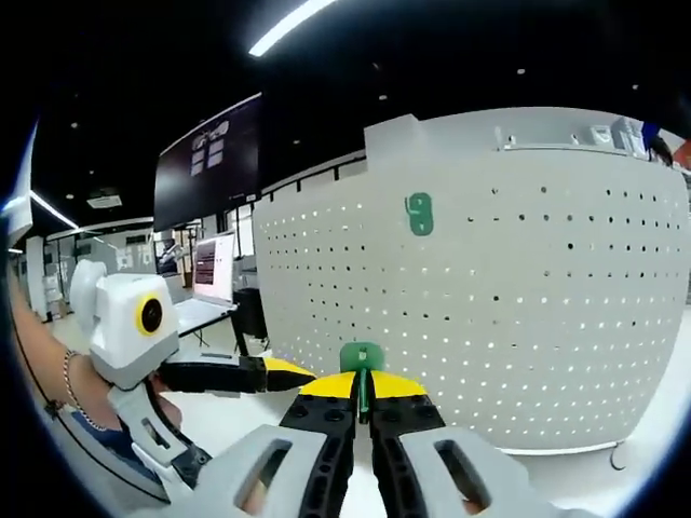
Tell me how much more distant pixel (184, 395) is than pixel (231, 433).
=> Around 2.8 inches deeper.
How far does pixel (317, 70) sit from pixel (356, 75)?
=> They're about 16.6 inches apart.
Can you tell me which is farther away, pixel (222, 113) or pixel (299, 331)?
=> Pixel (222, 113) lies farther out.
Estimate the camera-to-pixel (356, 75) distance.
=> 72.1 inches from the camera.
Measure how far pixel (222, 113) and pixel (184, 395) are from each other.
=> Best guess: 32.1 inches.
